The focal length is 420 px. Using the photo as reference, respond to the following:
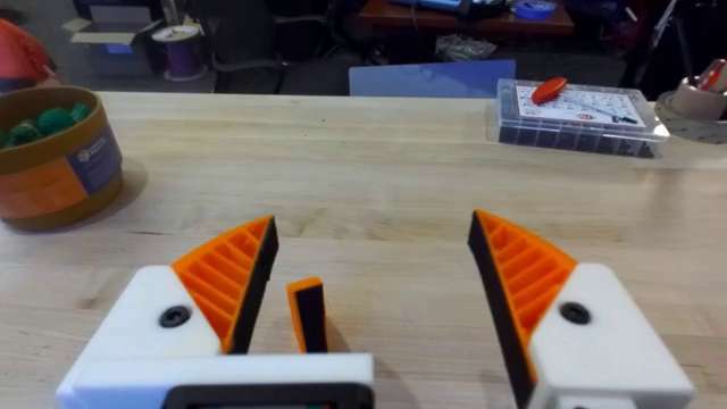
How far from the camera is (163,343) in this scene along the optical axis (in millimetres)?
109

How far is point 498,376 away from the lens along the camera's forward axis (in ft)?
0.983

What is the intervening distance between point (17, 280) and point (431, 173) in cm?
41.7

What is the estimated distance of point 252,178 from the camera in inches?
19.00

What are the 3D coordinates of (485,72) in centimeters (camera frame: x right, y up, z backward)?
(43.0, 46.5, -152.5)

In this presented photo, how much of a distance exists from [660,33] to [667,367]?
2638mm

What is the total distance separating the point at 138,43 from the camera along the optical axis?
2.866m

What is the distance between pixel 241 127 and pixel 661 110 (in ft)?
1.844

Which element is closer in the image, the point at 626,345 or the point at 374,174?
the point at 626,345

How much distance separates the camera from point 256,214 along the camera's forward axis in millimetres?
436

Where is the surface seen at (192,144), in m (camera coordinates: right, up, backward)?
(-0.229, 0.070, -0.541)

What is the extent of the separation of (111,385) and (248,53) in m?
1.763

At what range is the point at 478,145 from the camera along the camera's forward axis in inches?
21.22

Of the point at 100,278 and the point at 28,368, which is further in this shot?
the point at 100,278

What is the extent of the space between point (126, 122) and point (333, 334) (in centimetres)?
46.5

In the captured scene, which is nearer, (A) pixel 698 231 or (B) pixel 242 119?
(A) pixel 698 231

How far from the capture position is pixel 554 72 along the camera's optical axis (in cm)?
284.1

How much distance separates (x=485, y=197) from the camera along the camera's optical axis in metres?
0.458

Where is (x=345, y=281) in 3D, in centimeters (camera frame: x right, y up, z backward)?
(-2.0, -7.3, -36.7)

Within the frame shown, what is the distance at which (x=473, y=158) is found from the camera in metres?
0.516

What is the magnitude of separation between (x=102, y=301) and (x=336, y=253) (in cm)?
20.1

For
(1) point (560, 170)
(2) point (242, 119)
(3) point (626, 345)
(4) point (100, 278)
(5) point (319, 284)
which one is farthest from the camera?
(2) point (242, 119)

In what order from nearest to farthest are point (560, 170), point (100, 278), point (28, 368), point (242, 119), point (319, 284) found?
point (319, 284), point (28, 368), point (100, 278), point (560, 170), point (242, 119)
